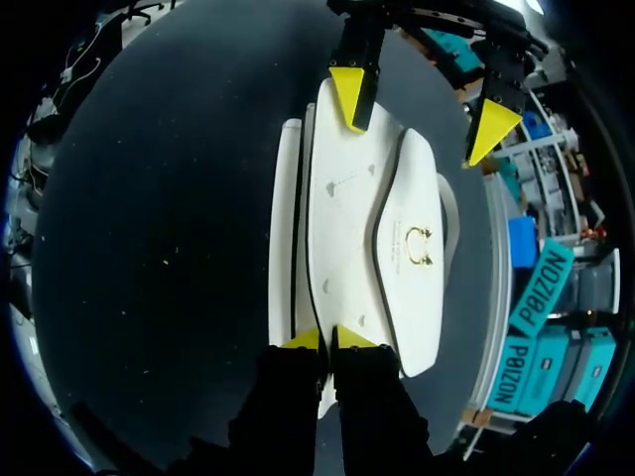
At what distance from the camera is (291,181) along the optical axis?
143 mm

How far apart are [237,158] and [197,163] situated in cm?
2.8

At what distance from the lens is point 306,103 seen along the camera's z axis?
0.155 meters

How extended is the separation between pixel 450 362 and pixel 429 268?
0.217m

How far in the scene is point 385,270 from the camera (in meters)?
0.132

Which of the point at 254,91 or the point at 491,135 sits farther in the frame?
the point at 254,91

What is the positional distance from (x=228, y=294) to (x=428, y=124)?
35.1 centimetres

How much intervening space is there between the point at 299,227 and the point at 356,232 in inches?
1.56

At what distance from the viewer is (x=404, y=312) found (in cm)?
14.1

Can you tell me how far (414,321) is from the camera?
14.7 centimetres

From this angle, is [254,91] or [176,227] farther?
[254,91]

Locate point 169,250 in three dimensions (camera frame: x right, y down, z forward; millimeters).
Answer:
(-95, 2, 99)

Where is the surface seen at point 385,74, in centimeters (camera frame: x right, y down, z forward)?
(8.6, -26.0, 23.1)

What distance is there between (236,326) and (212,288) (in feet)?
0.093

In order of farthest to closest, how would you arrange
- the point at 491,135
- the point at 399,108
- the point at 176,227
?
the point at 399,108 > the point at 176,227 > the point at 491,135

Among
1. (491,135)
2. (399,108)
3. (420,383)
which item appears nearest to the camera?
(491,135)

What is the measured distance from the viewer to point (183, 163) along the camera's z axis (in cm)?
10.4

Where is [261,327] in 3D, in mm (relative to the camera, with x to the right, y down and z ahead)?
(-44, 53, 124)

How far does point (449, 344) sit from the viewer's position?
0.248 metres

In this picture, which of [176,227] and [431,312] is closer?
[176,227]

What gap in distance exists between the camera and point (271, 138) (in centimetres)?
13.8

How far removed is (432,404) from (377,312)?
0.257 metres

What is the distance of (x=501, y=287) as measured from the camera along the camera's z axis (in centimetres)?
58.7
